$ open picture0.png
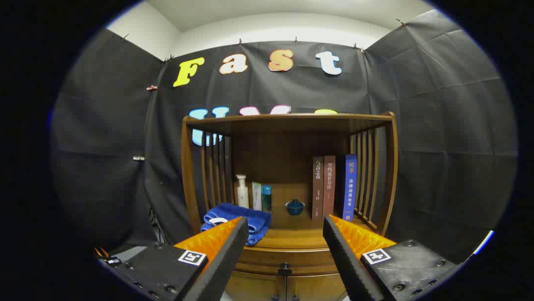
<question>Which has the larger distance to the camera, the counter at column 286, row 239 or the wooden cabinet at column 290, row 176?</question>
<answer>the wooden cabinet</answer>
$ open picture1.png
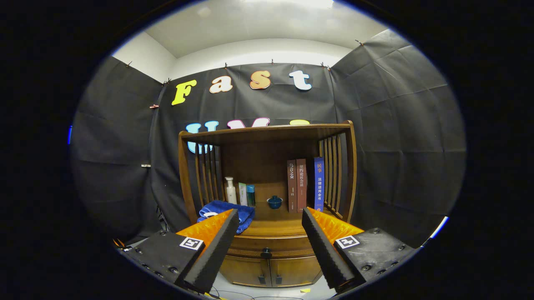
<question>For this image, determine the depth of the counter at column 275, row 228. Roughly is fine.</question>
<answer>41 cm</answer>
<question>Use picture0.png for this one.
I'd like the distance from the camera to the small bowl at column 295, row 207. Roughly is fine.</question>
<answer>56 cm</answer>
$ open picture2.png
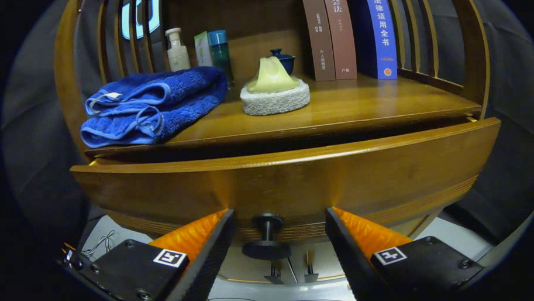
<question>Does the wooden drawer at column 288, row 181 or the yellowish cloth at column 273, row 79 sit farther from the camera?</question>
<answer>the yellowish cloth</answer>
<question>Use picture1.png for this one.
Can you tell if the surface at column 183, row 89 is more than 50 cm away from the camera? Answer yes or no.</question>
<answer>yes</answer>
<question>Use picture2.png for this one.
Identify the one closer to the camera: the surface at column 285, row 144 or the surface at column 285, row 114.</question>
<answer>the surface at column 285, row 144</answer>
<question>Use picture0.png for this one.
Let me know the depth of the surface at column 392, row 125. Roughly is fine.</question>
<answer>30 cm</answer>
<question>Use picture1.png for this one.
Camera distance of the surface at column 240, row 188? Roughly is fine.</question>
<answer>63 cm</answer>
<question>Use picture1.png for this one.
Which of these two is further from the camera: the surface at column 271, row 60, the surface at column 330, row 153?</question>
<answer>the surface at column 271, row 60</answer>
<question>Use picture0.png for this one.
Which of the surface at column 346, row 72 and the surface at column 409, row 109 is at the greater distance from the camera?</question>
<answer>the surface at column 346, row 72</answer>
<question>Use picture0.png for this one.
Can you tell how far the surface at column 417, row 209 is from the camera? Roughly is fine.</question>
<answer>53 cm</answer>
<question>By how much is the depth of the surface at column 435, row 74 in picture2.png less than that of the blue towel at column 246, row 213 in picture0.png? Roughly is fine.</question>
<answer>30 cm</answer>
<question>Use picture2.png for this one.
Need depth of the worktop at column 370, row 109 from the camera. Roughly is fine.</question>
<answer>15 cm</answer>
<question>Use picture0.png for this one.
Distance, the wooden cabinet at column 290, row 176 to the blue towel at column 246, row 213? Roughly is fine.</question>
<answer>30 cm</answer>
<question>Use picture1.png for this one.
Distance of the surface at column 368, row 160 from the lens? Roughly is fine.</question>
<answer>79 cm</answer>
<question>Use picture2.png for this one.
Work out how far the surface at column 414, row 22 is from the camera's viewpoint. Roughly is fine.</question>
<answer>16 cm</answer>
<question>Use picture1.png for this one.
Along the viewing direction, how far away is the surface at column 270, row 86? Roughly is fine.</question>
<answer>114 cm</answer>
